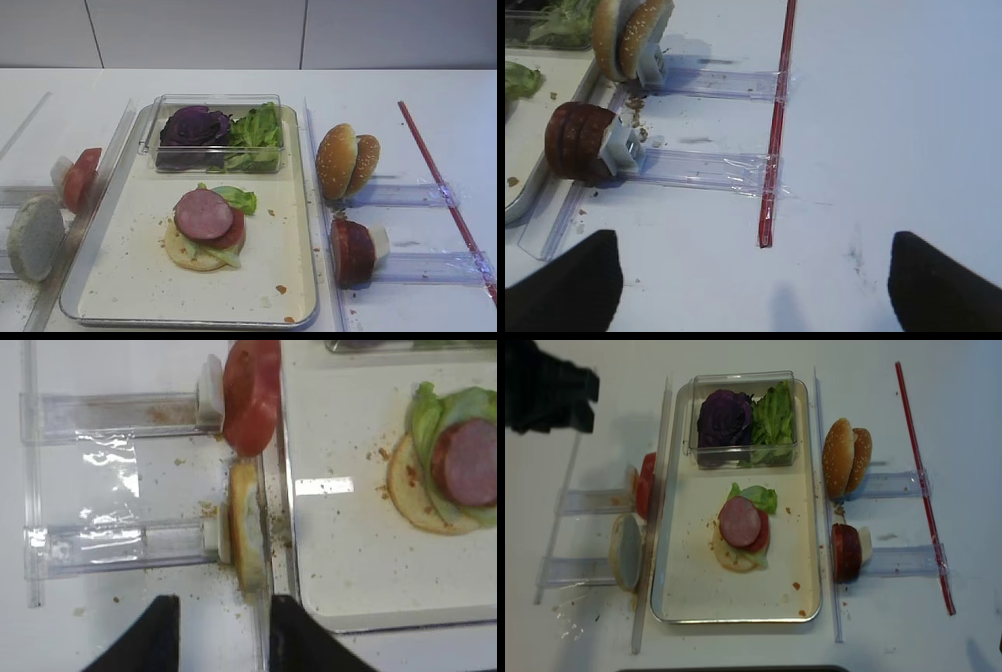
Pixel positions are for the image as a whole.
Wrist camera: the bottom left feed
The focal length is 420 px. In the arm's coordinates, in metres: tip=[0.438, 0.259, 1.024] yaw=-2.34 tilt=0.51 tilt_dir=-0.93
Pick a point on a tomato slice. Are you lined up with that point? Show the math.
Tomato slice: pixel (253, 391)
Going straight down, the gripper lands at: (197, 597)
Gap right in the image ≈ 0.036 m
Gap up in the image ≈ 0.139 m
Image right, in the arm's axes = (cos(yaw), sin(yaw)) = (cos(-2.34), sin(-2.34)) = (-0.696, -0.718)
Image up, in the arm's axes = (-sin(yaw), cos(yaw)) = (0.718, -0.696)
Move = gap right × image right + gap up × image up = 0.036 × (-0.696, -0.718) + 0.139 × (0.718, -0.696) = (0.075, -0.123) m
Goal = tip + move = (0.438, 0.259) + (0.075, -0.123) = (0.513, 0.136) m
Distance to move = √(0.075² + (-0.123)²) = 0.144 m
Lined up (within 0.02 m)? 0.144 ≥ 0.02, so no
